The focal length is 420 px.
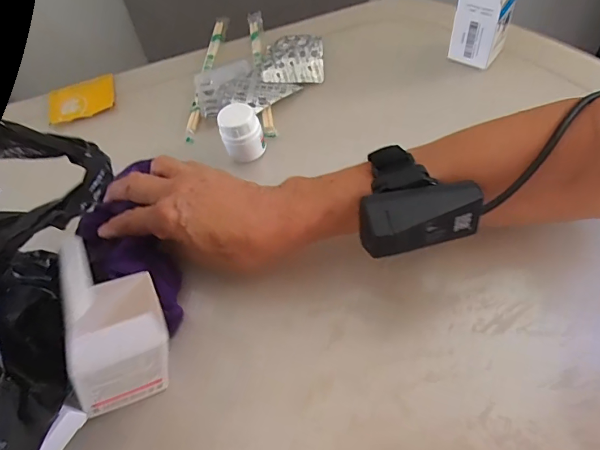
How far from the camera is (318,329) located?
0.952 ft

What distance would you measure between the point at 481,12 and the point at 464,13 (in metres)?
0.015

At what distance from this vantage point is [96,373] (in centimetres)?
22.4

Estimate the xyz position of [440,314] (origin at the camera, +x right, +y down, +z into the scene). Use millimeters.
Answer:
(96, 61, 290)

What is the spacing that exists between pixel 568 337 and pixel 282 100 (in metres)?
0.315

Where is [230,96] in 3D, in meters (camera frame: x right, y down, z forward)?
(-0.069, -0.128, 0.422)

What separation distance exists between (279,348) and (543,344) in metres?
0.171

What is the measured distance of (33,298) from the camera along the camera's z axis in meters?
0.238

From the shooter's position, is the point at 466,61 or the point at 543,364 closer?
the point at 543,364

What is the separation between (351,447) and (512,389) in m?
0.104

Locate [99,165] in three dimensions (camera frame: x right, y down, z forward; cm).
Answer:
(-9.4, -2.8, 20.0)

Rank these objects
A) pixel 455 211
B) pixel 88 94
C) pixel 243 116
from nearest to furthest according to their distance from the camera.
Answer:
pixel 455 211
pixel 243 116
pixel 88 94

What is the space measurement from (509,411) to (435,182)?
14.3cm

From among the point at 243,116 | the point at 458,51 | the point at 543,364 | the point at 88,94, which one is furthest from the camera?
the point at 88,94

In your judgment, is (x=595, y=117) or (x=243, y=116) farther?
(x=243, y=116)

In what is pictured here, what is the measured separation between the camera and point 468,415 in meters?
0.254

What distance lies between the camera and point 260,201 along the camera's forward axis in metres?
0.293

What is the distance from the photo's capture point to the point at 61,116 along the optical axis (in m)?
0.467

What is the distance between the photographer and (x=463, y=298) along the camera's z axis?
0.297 m

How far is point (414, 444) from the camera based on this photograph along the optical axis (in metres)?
0.247

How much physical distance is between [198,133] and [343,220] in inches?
8.48

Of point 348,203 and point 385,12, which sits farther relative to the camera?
point 385,12

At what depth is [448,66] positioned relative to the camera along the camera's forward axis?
44.0 cm
